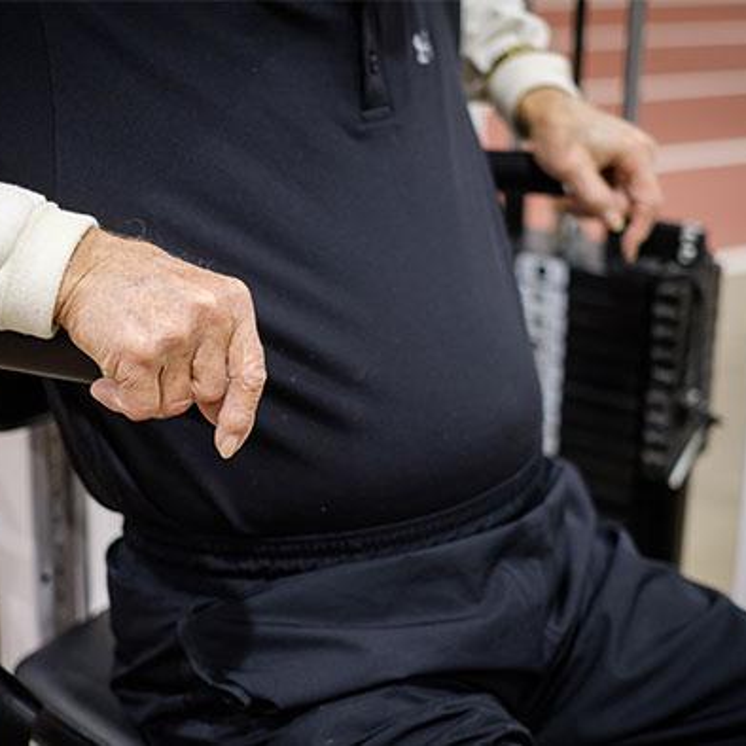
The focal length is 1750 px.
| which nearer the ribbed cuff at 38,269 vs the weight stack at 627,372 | The ribbed cuff |
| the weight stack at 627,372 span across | 17 centimetres |
